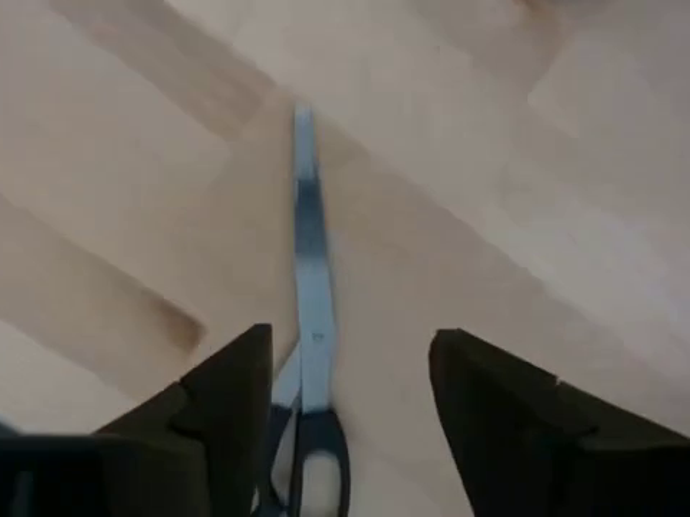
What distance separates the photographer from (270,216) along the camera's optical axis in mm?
180

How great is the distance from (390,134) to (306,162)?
33 millimetres

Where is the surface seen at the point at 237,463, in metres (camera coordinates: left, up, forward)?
(0.017, -0.033, 0.073)

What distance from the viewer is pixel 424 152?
0.179 metres

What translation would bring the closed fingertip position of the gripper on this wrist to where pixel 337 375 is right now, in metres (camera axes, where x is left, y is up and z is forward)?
(0.005, -0.031, 0.092)

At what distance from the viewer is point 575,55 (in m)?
0.175

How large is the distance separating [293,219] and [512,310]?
0.322ft

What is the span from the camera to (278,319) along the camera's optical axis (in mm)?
191

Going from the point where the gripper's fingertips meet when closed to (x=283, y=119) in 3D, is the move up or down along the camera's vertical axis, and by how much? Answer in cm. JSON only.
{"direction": "up", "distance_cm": 7.0}

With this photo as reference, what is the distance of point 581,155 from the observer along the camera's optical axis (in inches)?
7.29

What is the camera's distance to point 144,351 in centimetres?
19.0

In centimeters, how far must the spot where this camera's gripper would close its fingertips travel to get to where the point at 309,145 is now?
8.9

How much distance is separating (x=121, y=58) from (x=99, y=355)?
11.9 centimetres

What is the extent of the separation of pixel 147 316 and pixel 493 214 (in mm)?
145

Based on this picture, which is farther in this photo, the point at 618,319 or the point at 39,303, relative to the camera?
the point at 618,319

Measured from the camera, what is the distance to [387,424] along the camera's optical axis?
0.210 m

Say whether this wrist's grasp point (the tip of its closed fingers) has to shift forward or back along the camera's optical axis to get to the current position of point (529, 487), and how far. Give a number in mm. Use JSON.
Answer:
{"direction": "back", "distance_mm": 40}

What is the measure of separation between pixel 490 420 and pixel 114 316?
0.521 feet

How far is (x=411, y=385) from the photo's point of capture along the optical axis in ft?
0.674

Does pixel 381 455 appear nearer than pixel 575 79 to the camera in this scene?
No

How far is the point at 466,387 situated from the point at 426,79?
12.2cm

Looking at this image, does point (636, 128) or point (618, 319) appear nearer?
point (636, 128)

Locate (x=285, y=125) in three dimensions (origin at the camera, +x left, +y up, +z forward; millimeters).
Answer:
(22, 49, 172)

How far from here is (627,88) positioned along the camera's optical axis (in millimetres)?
180

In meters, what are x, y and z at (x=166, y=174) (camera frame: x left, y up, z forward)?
(0.068, 0.032, 0.172)
